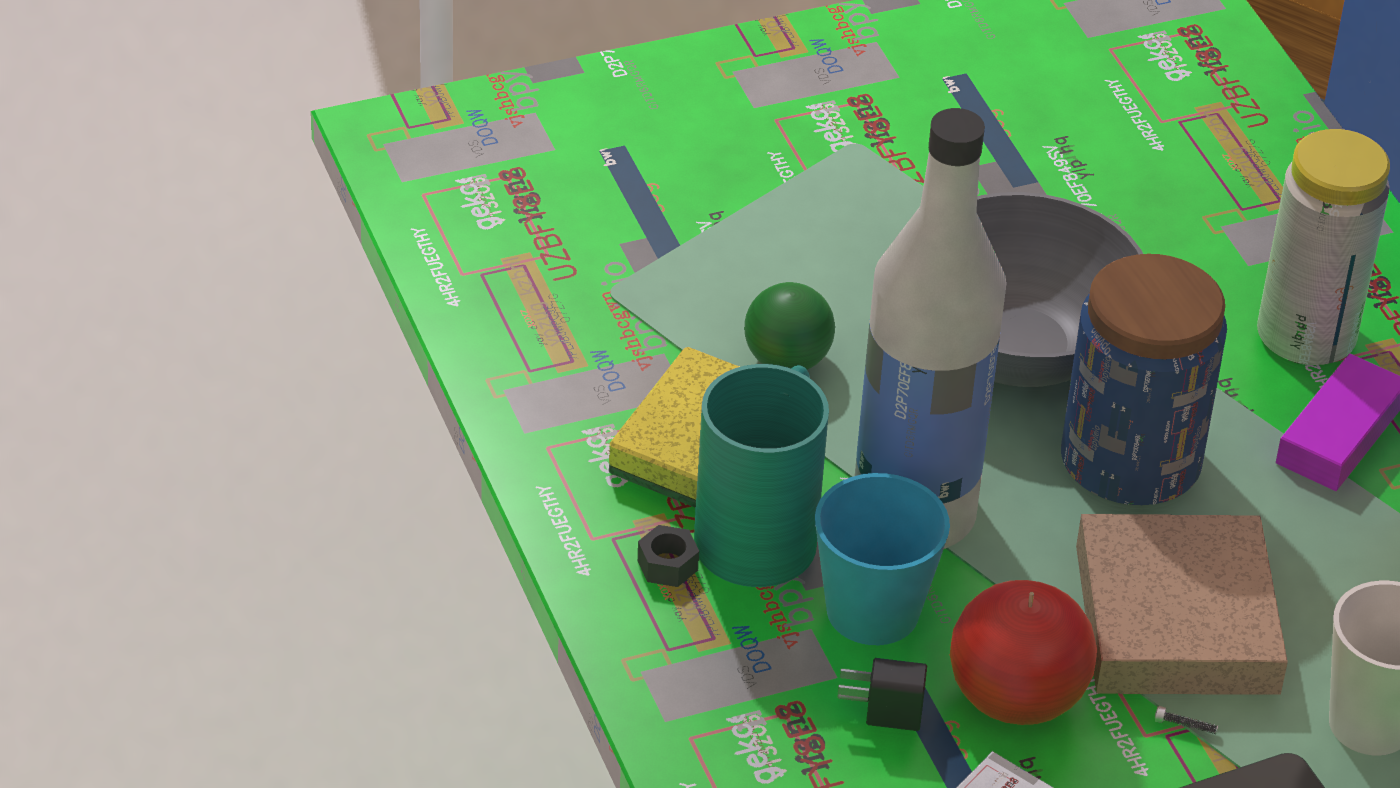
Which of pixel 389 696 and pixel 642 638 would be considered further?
pixel 389 696

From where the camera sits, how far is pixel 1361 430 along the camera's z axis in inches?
94.72

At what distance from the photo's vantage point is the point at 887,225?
2.561 metres

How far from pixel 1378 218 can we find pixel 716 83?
0.491 m

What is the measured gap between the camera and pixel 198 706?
3066 millimetres

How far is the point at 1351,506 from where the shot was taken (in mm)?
2391

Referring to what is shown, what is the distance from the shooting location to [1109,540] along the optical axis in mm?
2320

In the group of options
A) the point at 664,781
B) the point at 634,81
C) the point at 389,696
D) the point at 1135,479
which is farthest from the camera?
the point at 389,696

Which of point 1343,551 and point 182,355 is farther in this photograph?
point 182,355

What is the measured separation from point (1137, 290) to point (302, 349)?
1206 millimetres

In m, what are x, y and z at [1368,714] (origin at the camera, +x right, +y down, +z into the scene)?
(0.378, 0.181, 2.217)

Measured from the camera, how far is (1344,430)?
94.69 inches

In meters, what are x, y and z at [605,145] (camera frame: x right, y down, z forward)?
(-0.063, -0.166, 2.611)

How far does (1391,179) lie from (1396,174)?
10 mm

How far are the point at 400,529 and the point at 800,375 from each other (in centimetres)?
97.7

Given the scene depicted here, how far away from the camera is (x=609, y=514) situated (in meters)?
2.362

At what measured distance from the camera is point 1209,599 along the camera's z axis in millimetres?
2289
